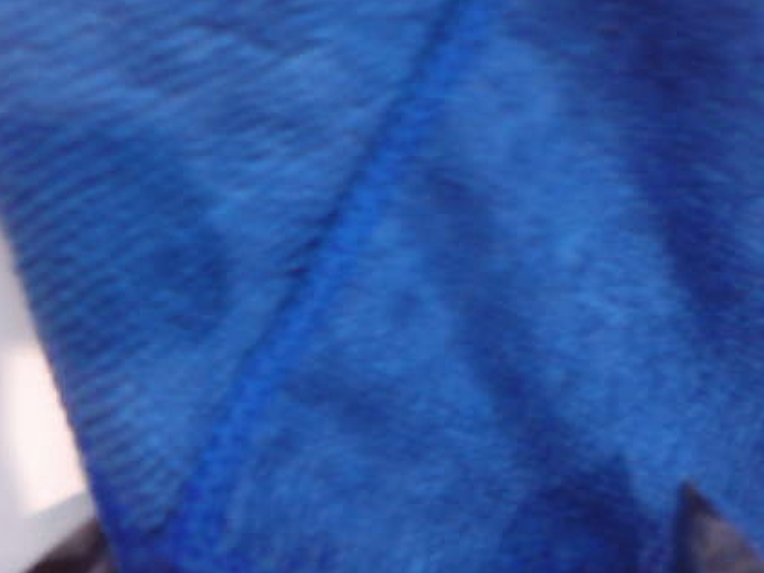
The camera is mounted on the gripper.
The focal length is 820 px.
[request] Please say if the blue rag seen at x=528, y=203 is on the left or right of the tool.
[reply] right
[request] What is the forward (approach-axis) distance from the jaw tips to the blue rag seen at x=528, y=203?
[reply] about 0.035 m
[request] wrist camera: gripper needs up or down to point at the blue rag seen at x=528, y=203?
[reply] up
